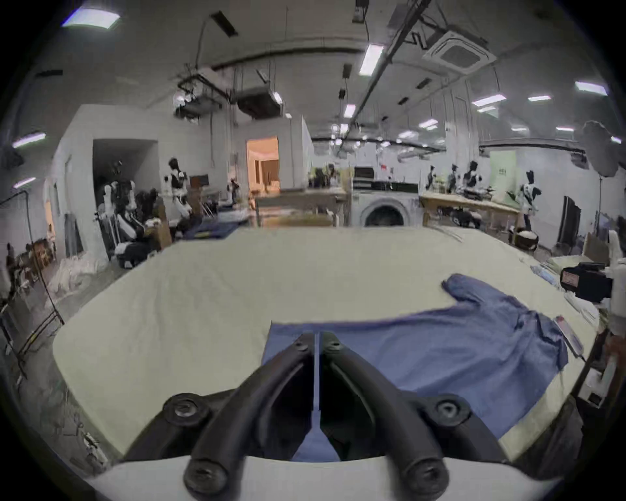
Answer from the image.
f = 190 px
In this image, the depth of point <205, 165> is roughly 16.0 feet.
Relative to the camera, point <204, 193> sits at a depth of 13.3 feet.
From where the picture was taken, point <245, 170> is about 19.1 feet away.
